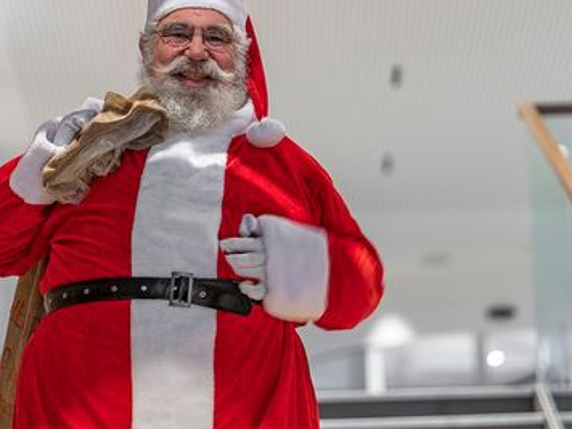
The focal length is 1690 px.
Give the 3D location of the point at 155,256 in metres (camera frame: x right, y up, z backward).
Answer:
(-0.22, -0.07, -2.80)

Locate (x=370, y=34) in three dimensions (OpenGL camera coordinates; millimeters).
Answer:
(439, 936, -8764)

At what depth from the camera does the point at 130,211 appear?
9.33ft

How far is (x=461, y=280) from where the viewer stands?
51.3 ft

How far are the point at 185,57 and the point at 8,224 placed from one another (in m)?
0.43

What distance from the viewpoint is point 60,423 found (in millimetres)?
2724

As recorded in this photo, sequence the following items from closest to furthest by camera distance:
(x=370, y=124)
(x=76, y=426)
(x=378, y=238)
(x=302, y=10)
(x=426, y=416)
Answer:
(x=76, y=426)
(x=426, y=416)
(x=302, y=10)
(x=370, y=124)
(x=378, y=238)

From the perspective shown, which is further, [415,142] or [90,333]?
[415,142]

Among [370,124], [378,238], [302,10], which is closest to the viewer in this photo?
[302,10]

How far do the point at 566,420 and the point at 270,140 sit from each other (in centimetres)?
328

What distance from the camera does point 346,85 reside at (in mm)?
9659

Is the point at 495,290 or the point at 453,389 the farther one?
the point at 495,290

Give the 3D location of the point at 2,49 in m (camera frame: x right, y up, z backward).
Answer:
(-1.50, 0.88, -8.89)

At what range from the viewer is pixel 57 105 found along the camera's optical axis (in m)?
9.91

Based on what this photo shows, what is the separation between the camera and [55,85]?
9.51 meters

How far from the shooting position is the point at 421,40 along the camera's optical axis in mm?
8898

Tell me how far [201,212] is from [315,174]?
0.26 metres

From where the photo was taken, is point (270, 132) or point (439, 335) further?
point (439, 335)

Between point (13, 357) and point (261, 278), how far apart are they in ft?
1.81

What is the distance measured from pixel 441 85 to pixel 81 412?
23.6ft

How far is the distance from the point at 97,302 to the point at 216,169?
0.32m

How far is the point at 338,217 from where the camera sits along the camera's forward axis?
2.96 meters

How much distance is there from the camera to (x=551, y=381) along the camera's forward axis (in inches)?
247
